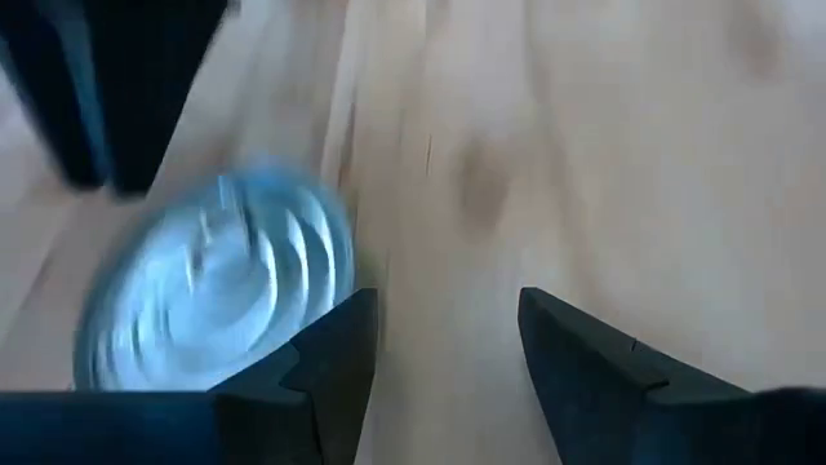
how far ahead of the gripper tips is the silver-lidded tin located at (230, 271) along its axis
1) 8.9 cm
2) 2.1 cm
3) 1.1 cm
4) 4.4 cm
2)

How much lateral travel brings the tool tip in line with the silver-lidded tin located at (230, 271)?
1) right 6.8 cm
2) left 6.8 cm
2)

